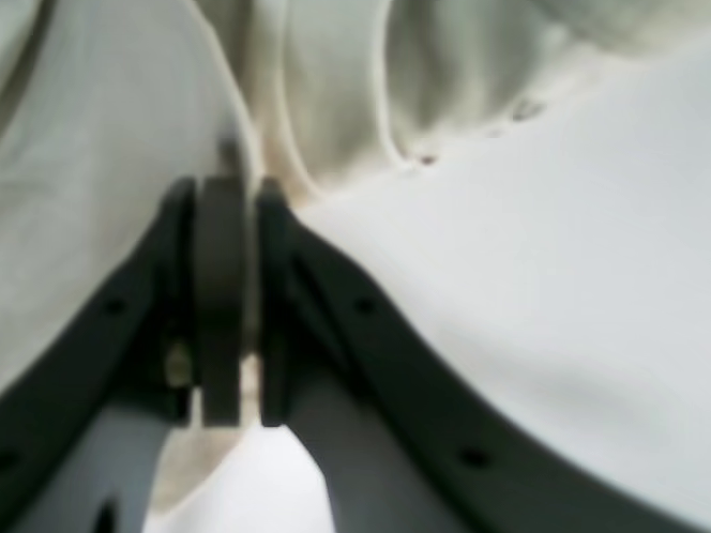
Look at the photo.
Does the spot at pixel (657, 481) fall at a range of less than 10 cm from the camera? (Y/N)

N.

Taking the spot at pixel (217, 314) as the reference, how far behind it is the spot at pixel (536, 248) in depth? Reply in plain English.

Something like 5.6 cm.

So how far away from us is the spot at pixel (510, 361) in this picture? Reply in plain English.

14.6 cm, roughly.

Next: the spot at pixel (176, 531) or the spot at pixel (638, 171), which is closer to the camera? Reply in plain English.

The spot at pixel (638, 171) sits closer.

